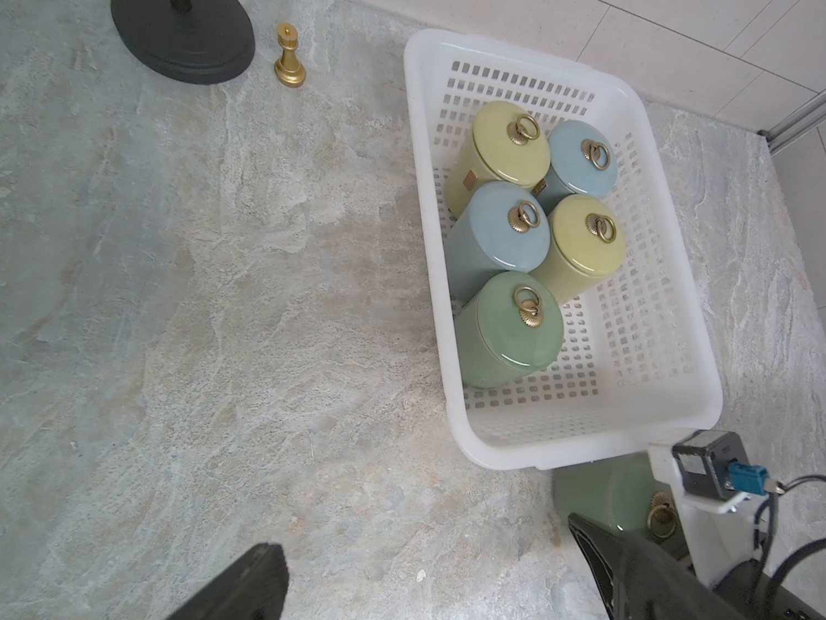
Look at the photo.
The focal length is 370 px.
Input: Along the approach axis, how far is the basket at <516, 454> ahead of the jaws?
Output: 0.130 metres along the approach axis.
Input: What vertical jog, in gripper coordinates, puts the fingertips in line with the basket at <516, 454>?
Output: The TCP, moving up or down in the tool frame to center on the basket at <516, 454>, needs to go 0.089 metres down.
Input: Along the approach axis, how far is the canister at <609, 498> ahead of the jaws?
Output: 0.145 metres along the approach axis.
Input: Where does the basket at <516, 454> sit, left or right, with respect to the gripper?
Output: Going by the photo, right.
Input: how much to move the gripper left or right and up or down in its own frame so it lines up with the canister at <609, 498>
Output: In the gripper's own frame, pointing the fingers straight at the canister at <609, 498> calls for a shift of 0.119 metres right and 0.145 metres down.
